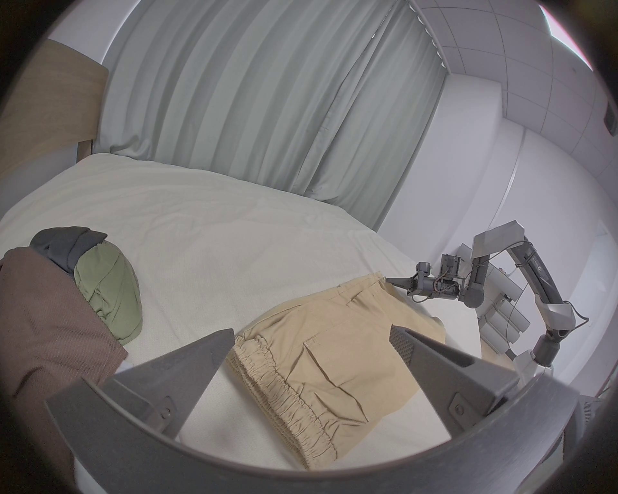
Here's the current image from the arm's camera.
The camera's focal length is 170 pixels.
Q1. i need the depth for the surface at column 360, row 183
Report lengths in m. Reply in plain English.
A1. The distance from the camera to the surface at column 360, row 183 is 1.572 m.

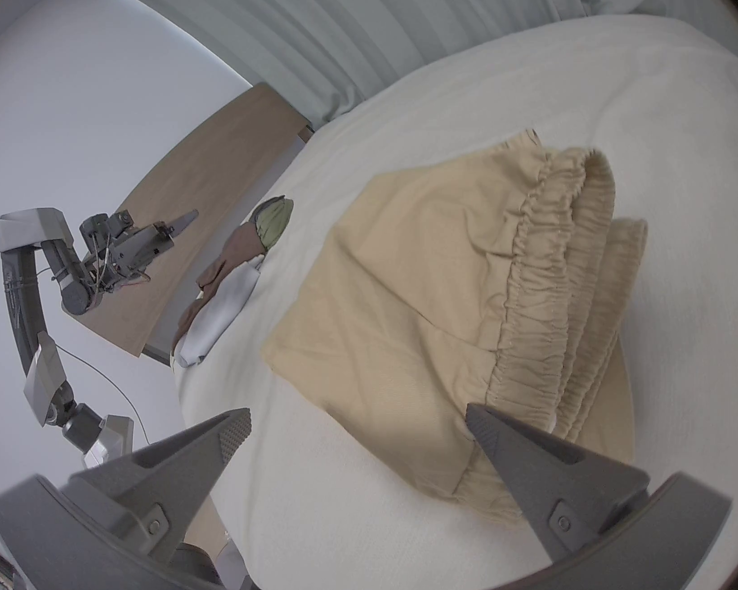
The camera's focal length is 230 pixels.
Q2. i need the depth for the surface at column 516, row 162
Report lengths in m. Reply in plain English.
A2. The distance from the camera to the surface at column 516, row 162 is 0.151 m.

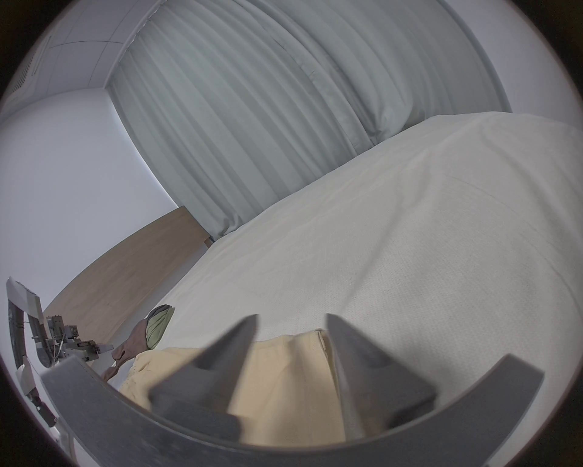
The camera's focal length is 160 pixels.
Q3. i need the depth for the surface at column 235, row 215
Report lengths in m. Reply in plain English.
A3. The distance from the camera to the surface at column 235, row 215 is 1.270 m.

